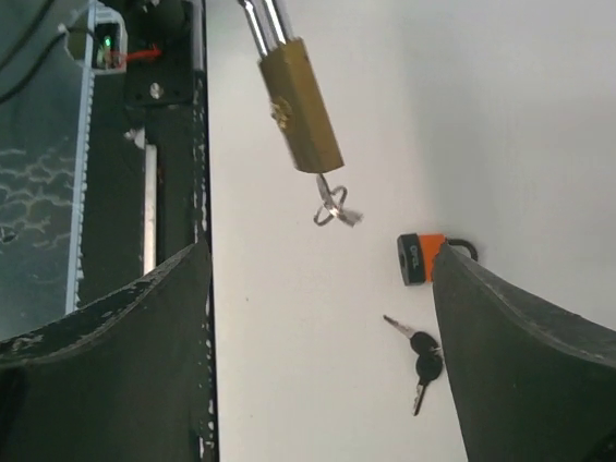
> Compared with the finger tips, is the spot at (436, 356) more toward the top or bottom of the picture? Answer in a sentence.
The spot at (436, 356) is closer to the bottom edge than the finger tips.
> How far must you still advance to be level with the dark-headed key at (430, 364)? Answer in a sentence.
Only counting the approach direction, the dark-headed key at (430, 364) is forward of the fingertip plane by 6.4 centimeters.
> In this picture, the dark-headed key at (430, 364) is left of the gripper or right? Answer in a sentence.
Relative to my fingers, the dark-headed key at (430, 364) is on my right.
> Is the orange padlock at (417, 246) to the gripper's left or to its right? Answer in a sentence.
Aligning the TCP with the orange padlock at (417, 246) requires a shift to the right.
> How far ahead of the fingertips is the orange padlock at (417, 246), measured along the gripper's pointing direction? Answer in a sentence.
Along where the gripper points, the separation between its tips and the orange padlock at (417, 246) is 15.3 centimeters.
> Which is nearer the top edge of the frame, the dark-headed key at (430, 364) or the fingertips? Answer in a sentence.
The fingertips are nearer the top of the frame than the dark-headed key at (430, 364).
